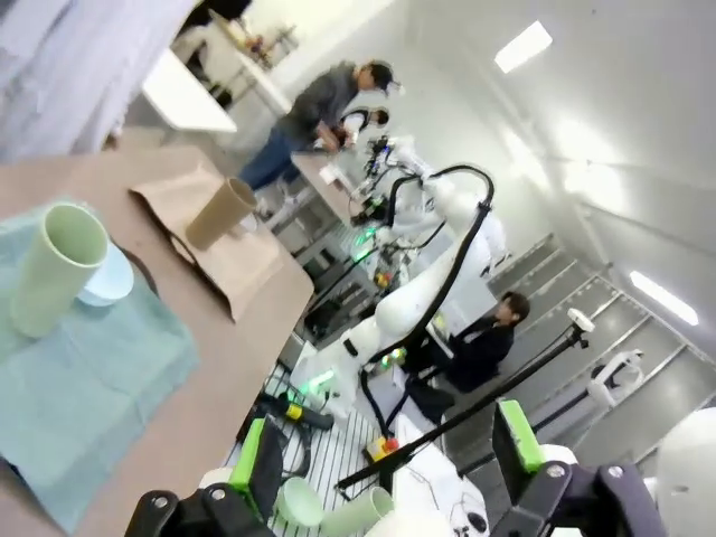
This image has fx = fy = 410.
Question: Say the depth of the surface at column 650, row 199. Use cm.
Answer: Close to 262.7 cm.

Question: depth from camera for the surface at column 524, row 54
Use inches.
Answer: Somewhere near 116.5 in.

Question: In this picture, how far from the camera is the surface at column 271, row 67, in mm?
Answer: Maybe 4301 mm.

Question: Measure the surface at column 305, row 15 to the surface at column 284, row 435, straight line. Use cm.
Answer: It's about 508.9 cm.

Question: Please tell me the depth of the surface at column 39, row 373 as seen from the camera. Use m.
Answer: Roughly 0.364 m.

